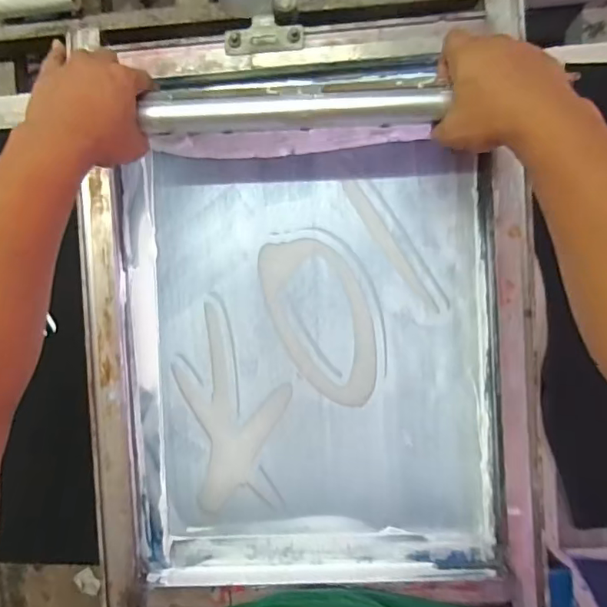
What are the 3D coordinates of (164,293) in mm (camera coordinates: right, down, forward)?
(-161, -11, 553)

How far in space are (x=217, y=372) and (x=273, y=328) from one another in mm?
81

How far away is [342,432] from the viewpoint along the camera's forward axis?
1.841 ft

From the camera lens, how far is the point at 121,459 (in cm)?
52.9

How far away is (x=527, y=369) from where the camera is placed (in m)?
0.541

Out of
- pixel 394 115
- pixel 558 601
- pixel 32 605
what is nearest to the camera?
pixel 394 115

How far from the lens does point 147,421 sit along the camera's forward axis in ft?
1.818

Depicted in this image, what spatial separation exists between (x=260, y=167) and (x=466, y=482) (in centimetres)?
42.3

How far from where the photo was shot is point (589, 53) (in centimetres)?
56.1

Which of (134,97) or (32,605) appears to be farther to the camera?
(32,605)

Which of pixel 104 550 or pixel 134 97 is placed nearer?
pixel 134 97

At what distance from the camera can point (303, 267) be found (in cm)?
55.7

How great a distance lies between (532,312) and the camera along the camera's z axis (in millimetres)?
545

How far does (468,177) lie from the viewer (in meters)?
0.561

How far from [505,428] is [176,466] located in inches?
14.38

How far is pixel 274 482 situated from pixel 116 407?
7.84 inches

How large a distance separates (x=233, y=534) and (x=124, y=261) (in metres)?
0.340

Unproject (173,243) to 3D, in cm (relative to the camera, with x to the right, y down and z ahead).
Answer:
(-15.0, -6.9, 55.2)

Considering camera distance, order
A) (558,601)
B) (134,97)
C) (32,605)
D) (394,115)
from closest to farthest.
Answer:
1. (134,97)
2. (394,115)
3. (558,601)
4. (32,605)

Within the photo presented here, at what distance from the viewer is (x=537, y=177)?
14.64 inches

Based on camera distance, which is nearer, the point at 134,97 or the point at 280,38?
the point at 134,97

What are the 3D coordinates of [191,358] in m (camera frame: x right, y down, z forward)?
(-0.130, 0.063, 0.555)

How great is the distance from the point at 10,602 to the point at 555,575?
1515 millimetres
